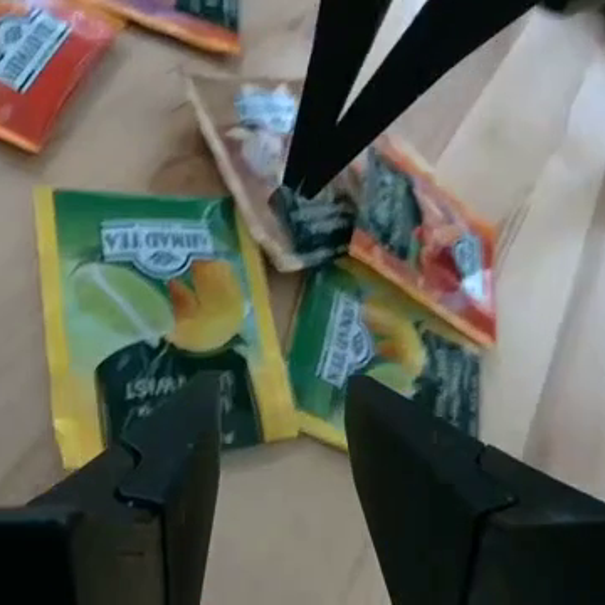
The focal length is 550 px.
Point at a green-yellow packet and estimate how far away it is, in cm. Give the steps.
Position in the image: (157, 296)
Opposite edges: (46, 329), (268, 301)
Apparent span = sqrt((268 - 46)**2 + (329 - 301)**2) = 224 px
Physical span ~ 6.5 cm
Distance from the camera = focal length * physical span / apparent span = 550 * 6.5 / 224 = 16.0 cm
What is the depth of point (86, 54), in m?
0.17
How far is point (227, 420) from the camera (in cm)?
14.7
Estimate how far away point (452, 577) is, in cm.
6.6
